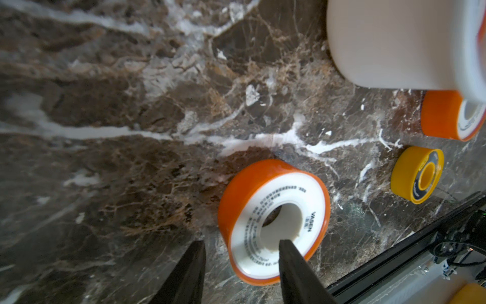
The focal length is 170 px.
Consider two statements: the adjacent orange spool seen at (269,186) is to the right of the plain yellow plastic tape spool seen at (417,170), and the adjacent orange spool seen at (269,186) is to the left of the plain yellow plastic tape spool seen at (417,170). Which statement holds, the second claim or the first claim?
The second claim.
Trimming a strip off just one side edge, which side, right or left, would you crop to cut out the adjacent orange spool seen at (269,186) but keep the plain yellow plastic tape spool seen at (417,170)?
Left.
